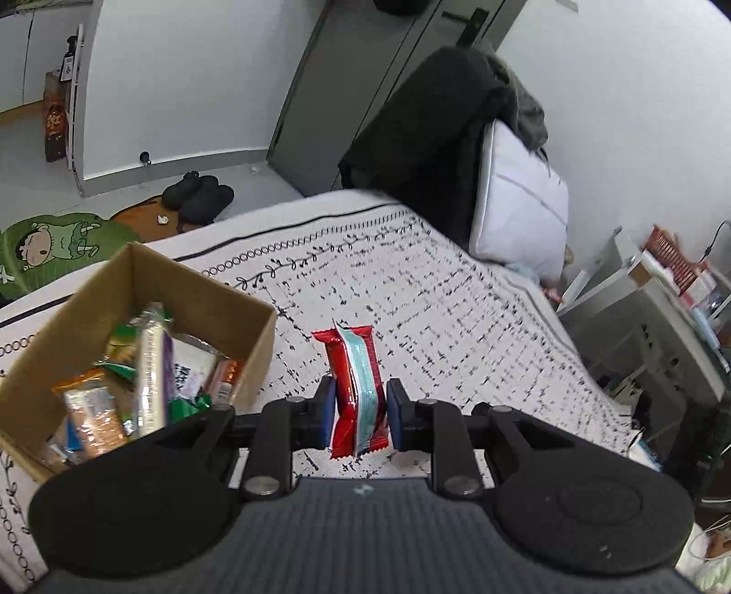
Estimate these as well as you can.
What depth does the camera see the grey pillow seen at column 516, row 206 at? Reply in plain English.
Close to 59.7 centimeters.
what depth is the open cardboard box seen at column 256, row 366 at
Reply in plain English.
Approximately 23.6 centimeters.
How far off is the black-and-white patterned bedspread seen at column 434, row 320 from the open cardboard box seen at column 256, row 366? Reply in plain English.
28.2 centimeters
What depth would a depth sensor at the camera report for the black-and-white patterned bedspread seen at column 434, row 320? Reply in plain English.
Roughly 45.6 centimeters.
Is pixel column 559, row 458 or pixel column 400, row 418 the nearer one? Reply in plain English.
Pixel column 559, row 458 is nearer the lens.
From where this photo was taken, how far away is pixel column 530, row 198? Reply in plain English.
I'd estimate 61.6 centimeters.
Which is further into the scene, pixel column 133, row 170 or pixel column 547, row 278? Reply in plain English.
Pixel column 133, row 170 is deeper.
